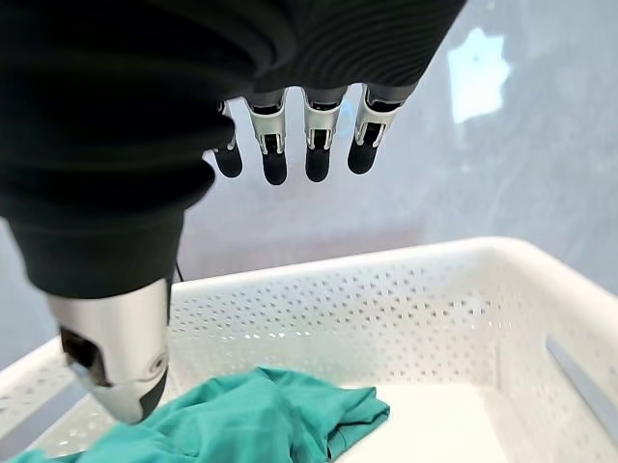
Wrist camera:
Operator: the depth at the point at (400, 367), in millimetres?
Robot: It's about 318 mm away.
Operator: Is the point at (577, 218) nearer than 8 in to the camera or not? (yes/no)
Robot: No
